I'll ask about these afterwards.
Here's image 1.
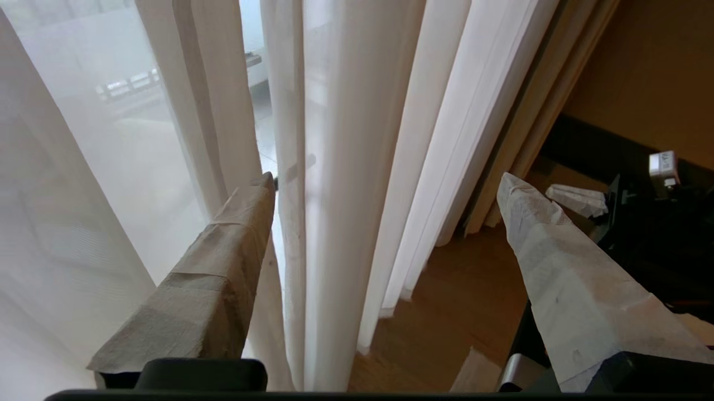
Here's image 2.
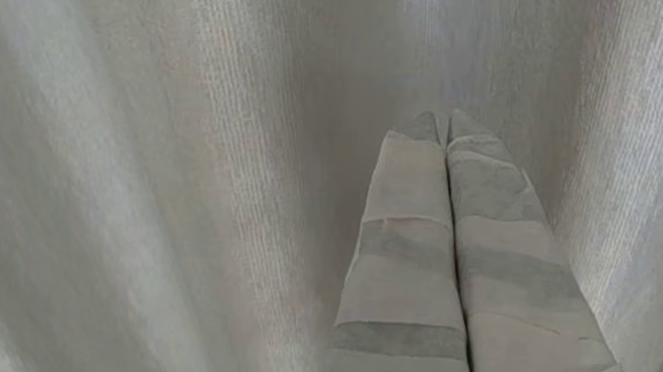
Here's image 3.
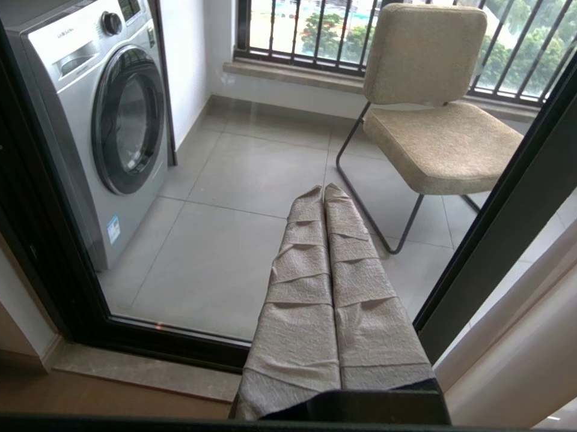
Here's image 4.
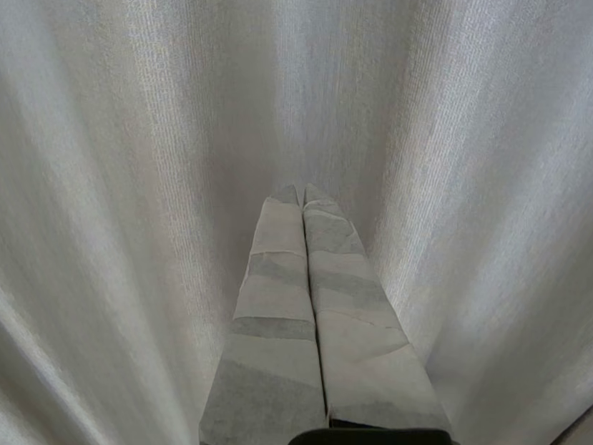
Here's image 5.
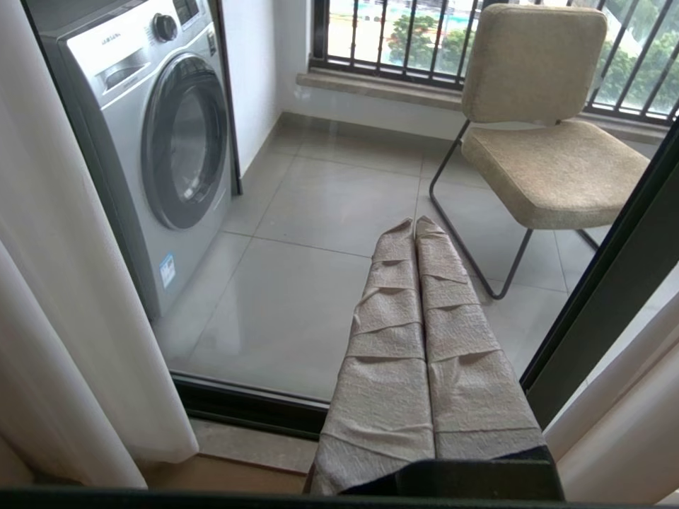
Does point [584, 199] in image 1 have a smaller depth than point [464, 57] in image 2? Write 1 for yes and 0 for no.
0
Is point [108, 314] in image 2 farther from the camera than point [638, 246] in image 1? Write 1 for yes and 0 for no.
1
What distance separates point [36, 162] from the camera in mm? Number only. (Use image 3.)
638
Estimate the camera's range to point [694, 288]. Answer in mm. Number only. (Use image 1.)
441
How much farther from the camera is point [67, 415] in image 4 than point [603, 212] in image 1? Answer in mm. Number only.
201
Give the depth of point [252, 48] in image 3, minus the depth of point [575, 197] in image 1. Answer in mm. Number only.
841
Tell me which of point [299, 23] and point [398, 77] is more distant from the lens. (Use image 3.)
point [299, 23]
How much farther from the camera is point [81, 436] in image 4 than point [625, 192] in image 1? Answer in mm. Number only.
251
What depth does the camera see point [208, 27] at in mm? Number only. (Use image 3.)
1247
